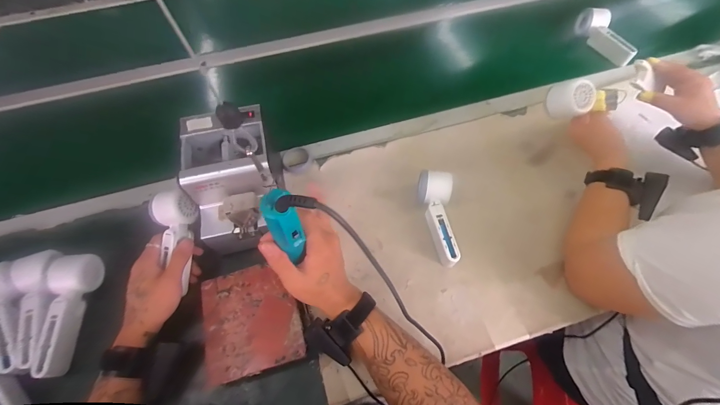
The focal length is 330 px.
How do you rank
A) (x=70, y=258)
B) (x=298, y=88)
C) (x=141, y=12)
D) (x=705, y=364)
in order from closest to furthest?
1. (x=705, y=364)
2. (x=70, y=258)
3. (x=298, y=88)
4. (x=141, y=12)

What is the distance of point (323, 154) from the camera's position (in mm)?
618

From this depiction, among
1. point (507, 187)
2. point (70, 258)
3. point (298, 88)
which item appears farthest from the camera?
point (298, 88)

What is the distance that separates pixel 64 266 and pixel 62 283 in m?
0.024

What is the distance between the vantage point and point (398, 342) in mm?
410

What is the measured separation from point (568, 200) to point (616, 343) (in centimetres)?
23.6

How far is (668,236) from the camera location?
0.353 m

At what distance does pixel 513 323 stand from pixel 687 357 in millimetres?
199

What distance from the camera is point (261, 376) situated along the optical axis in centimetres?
45.3

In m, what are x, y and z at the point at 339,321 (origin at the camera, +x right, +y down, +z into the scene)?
(-0.025, 0.150, 0.410)

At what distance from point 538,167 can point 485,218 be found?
155 millimetres

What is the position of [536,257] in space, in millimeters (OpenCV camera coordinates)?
(283, 88, 520)

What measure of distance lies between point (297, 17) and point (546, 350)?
45.59 inches

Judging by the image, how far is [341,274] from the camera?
41.2 cm

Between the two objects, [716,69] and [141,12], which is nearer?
[716,69]

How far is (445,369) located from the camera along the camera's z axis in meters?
0.408

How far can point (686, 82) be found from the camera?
507 millimetres

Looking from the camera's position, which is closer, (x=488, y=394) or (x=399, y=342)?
(x=399, y=342)

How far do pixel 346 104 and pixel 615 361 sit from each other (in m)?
0.671

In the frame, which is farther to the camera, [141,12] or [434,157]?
[141,12]

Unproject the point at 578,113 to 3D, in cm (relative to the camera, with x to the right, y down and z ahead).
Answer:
(34.8, -14.1, 51.7)

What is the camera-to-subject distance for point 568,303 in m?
0.488

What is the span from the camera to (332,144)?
63.5 cm
